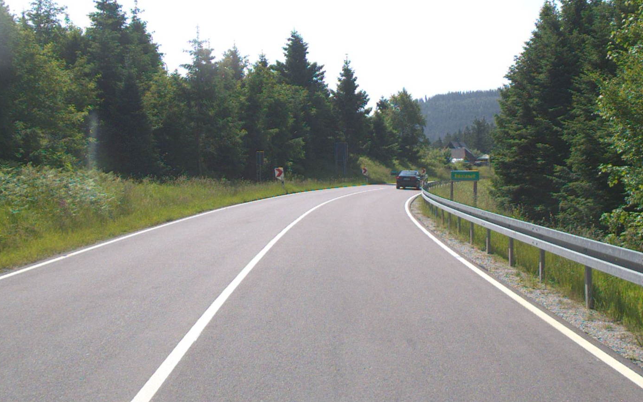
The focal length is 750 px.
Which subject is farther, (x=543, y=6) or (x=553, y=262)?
(x=543, y=6)

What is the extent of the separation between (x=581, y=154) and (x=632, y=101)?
12.5 m

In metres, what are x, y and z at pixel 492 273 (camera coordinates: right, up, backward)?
(2.60, -1.04, -11.39)

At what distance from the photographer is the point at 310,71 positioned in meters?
78.1

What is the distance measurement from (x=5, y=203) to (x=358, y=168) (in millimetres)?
62048

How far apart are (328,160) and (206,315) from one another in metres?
68.6

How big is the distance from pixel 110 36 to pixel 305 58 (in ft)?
129

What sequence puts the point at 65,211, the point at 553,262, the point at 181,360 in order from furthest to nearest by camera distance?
the point at 65,211, the point at 553,262, the point at 181,360

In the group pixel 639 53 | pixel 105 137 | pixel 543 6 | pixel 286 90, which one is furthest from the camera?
pixel 286 90

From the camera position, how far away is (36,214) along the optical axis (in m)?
18.7

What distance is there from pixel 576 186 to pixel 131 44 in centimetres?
3065

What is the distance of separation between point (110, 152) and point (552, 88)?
75.4ft

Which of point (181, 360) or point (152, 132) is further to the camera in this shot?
point (152, 132)

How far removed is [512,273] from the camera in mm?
11700

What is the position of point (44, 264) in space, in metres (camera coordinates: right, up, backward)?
(-4.59, -1.00, -12.68)

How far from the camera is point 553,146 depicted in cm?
3669

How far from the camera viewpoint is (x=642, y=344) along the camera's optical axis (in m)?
6.98

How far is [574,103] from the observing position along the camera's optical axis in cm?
3583

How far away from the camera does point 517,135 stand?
123 feet

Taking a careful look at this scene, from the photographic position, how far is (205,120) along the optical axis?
45.6 m

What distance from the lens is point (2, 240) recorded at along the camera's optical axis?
52.3 ft

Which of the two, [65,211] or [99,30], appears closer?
[65,211]

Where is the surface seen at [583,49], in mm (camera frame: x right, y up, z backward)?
(13773, 7605, -38878)
